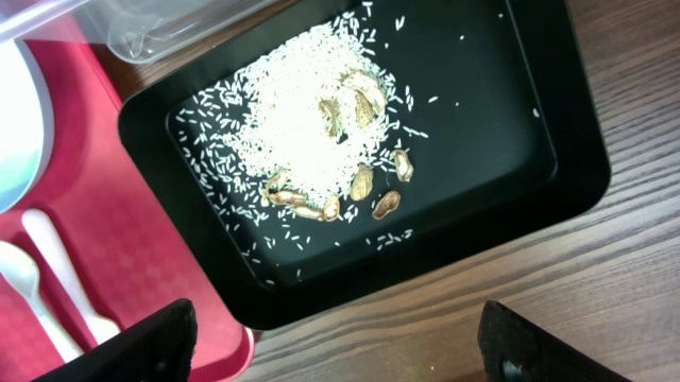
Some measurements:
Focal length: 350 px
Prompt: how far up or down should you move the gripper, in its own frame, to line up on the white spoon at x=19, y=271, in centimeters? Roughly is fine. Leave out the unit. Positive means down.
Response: 11

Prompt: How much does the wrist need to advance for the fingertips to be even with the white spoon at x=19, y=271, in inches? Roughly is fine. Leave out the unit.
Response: 6

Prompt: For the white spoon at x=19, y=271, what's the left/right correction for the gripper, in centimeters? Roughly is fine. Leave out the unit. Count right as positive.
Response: -27

